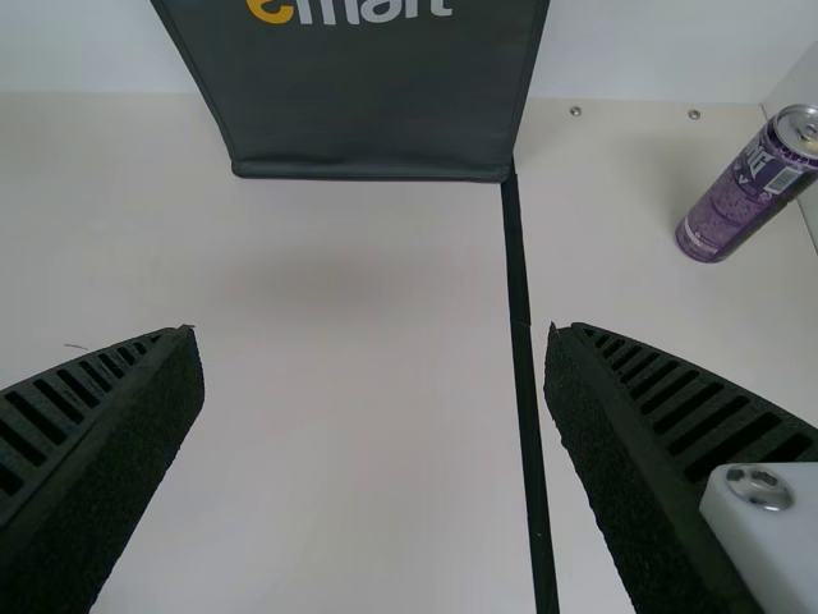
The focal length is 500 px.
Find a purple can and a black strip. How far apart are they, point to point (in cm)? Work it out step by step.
Purple can: pixel (776, 166), depth ~ 37.9 cm
Black strip: pixel (543, 569), depth ~ 38.1 cm
Difference in the image plane ~ 35.5 cm
Depth difference = 38.1 - 37.9 = 0.2 cm
Distance = sqrt(difference in the image plane**2 + depth difference**2) = sqrt(35.5**2 + 0.2**2) = 35.5 cm
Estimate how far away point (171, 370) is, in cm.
9.9
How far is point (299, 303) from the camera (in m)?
0.47
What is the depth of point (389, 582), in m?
0.38
